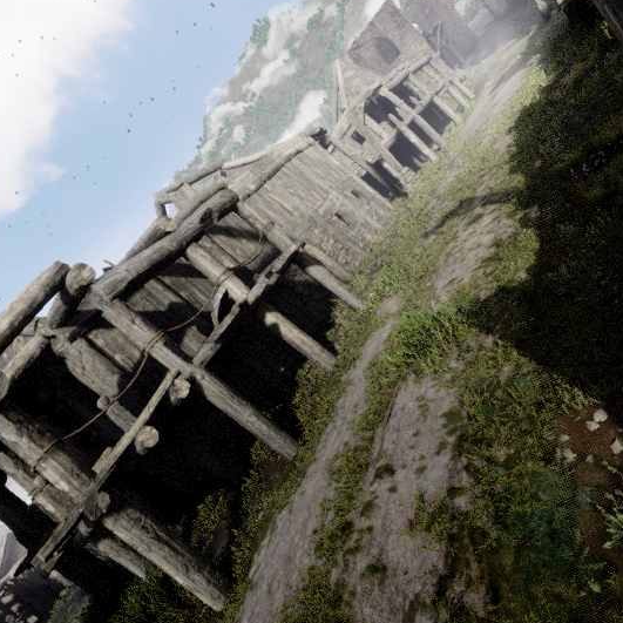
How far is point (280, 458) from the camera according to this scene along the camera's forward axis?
7.82m

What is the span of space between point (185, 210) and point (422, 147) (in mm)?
14650

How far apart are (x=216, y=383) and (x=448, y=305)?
436cm

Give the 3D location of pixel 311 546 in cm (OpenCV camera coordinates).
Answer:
(1, 290, 472)

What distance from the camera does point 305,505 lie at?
214 inches

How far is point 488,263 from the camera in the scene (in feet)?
20.4

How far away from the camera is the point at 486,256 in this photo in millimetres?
6440

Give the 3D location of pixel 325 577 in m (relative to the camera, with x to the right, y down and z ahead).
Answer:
(0.16, 2.86, 4.11)

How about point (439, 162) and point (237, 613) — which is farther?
point (439, 162)

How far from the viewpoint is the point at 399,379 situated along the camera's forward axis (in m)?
5.68

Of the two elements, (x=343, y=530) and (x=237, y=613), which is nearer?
(x=343, y=530)

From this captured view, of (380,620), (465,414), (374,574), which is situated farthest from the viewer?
(465,414)

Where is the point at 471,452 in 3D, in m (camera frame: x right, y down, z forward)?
(1.61, 1.41, 3.74)

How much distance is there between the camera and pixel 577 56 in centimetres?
1237

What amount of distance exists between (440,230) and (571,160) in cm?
305

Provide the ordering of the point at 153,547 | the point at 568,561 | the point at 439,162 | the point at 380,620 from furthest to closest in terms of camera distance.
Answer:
1. the point at 439,162
2. the point at 153,547
3. the point at 380,620
4. the point at 568,561

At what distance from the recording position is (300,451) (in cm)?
682

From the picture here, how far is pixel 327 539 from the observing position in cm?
455

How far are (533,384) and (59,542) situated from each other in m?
6.16

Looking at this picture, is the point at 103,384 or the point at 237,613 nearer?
the point at 237,613

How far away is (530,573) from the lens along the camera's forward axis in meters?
2.68

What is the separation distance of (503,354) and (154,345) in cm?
576

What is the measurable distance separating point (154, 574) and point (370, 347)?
595 cm
